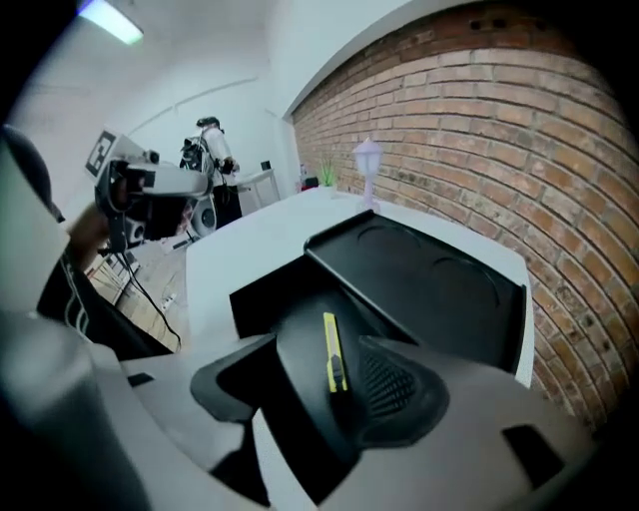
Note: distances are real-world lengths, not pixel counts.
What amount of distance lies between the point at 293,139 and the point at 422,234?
224.2cm

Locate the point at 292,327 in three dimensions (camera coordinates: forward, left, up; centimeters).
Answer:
(17.2, 3.4, -8.5)

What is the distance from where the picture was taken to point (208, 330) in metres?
0.182

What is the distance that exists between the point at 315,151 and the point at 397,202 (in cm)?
113.1

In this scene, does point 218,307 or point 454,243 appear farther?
point 454,243

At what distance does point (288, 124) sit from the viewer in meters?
1.582

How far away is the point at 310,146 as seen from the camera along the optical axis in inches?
54.93

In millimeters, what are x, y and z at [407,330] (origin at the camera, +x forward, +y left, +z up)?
(98, -67, -55)

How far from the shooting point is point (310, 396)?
4.45 inches

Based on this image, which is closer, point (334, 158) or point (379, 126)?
point (379, 126)

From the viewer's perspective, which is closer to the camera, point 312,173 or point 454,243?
point 454,243

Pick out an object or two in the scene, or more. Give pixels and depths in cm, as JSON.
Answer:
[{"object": "yellow utility knife", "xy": [333, 365], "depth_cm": 12.9}]

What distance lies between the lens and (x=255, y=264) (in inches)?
11.32

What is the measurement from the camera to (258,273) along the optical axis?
0.870 feet

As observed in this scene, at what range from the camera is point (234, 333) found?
0.177m

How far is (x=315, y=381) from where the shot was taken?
0.407 ft

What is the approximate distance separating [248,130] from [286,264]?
2.319 metres

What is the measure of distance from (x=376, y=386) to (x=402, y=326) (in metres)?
0.048
